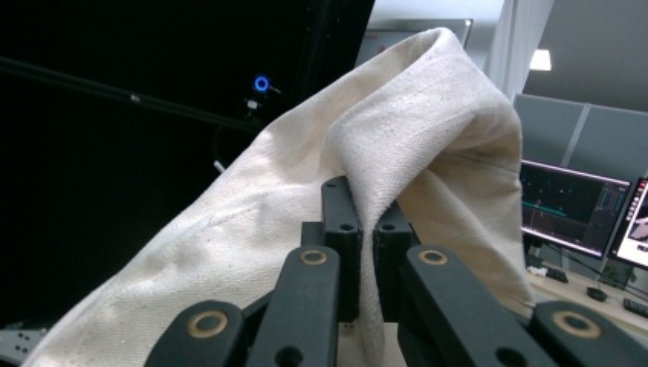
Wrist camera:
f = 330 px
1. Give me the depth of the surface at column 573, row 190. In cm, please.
147.9 cm
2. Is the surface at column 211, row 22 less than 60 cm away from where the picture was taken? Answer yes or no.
No
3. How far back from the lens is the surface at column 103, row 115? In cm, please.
105.6 cm
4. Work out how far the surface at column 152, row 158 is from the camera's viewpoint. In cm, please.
121.5 cm
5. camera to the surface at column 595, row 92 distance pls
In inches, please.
94.8 in
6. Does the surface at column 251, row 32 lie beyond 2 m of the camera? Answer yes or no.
No
